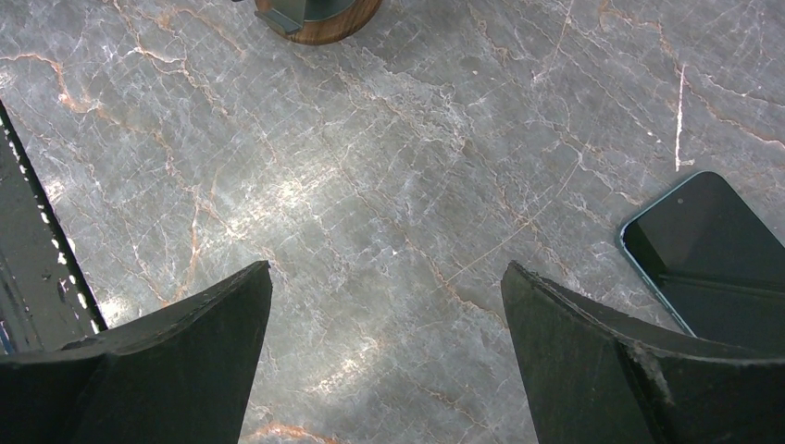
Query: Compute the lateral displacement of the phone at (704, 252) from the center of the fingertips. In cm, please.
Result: 18.2 cm to the right, approximately.
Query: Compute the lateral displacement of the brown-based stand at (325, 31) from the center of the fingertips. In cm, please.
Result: 4.2 cm to the left, approximately.
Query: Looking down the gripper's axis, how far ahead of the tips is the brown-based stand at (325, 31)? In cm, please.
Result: Estimated 18.7 cm.
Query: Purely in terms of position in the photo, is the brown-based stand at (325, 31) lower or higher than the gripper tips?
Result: In the photo, the brown-based stand at (325, 31) appears higher than the gripper tips.
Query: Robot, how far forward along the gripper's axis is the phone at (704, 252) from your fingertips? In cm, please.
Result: It's 5.0 cm.
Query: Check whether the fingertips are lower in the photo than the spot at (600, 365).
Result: No.
